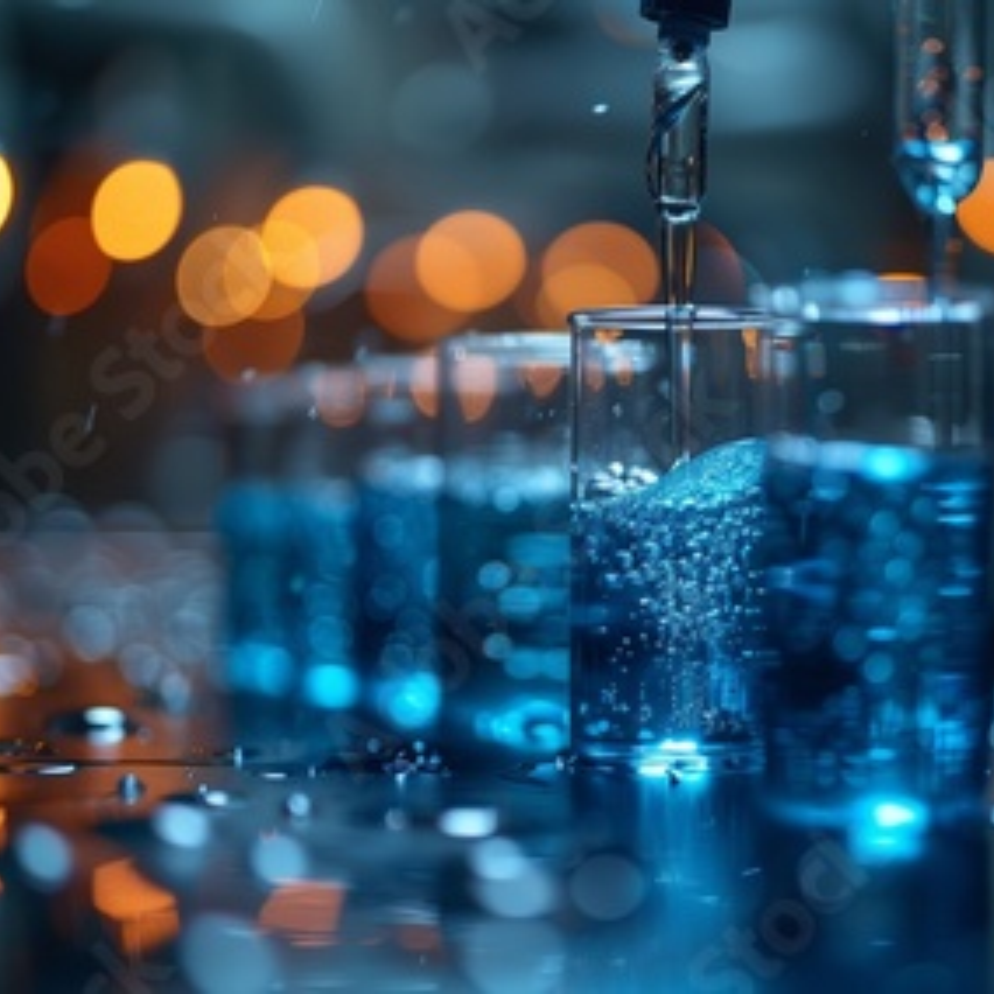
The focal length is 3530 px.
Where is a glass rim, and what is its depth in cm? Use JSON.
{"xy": [876, 299], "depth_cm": 36.9}
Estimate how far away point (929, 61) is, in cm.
37.4
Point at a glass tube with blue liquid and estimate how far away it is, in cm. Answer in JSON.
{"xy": [880, 554], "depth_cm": 36.8}
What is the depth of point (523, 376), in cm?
44.3
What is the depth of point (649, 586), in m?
0.399
